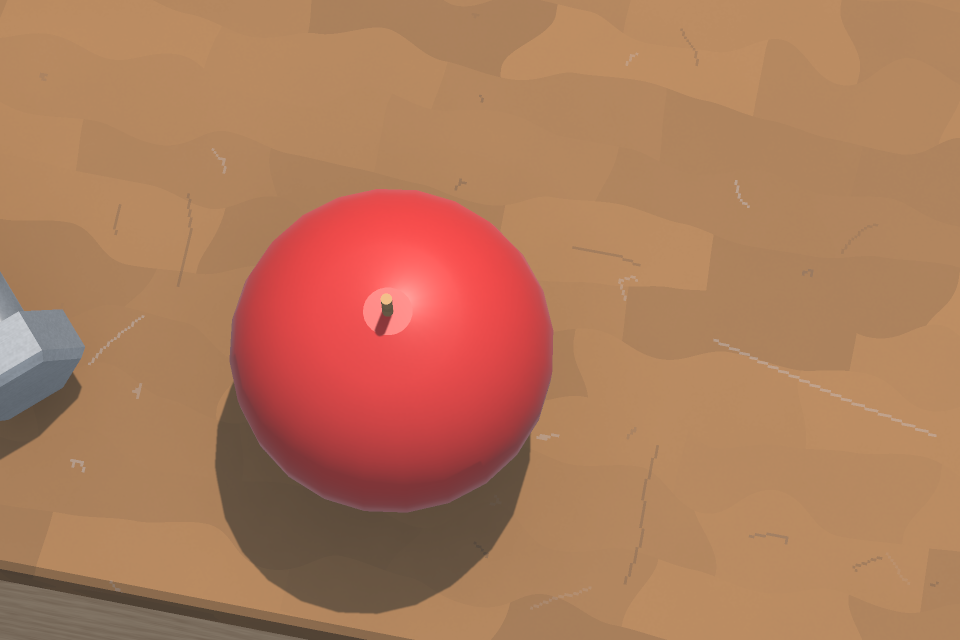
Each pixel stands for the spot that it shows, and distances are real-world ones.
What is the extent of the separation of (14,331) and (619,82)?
170mm

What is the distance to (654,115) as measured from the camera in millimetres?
579

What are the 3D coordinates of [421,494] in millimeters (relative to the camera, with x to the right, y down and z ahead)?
(-13, 40, 508)

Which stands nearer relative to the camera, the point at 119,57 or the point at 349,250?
the point at 349,250

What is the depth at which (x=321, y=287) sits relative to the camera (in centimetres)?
49.5

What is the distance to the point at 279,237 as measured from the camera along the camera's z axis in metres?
0.52

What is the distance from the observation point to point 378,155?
57.5cm

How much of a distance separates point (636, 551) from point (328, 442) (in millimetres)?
95

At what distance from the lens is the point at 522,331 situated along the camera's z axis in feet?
1.65

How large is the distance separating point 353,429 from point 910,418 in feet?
0.50

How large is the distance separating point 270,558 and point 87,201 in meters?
0.10

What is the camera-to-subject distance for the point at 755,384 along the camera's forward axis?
0.56 meters

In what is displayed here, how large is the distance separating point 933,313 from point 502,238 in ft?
0.40

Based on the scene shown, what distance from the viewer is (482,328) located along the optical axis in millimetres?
495

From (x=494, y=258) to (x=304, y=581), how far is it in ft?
0.33

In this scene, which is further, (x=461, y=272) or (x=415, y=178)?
(x=415, y=178)

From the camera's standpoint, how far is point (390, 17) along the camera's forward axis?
1.921 feet

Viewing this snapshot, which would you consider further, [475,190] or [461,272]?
[475,190]

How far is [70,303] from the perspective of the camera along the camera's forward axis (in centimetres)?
56.4

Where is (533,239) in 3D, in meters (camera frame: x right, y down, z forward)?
(0.014, -0.021, 0.570)

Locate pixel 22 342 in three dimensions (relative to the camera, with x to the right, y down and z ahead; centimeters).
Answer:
(-11.0, 0.5, 52.9)
